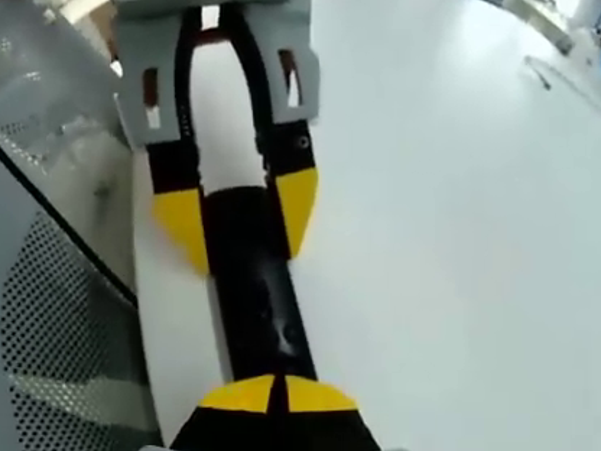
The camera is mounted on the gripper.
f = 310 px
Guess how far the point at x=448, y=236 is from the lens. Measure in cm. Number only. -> 18.5
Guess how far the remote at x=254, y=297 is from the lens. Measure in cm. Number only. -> 13.4
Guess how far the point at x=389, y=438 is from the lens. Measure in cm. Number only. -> 12.3
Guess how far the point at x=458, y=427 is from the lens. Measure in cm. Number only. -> 12.7
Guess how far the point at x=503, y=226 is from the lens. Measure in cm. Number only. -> 19.6
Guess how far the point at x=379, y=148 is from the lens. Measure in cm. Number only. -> 21.2
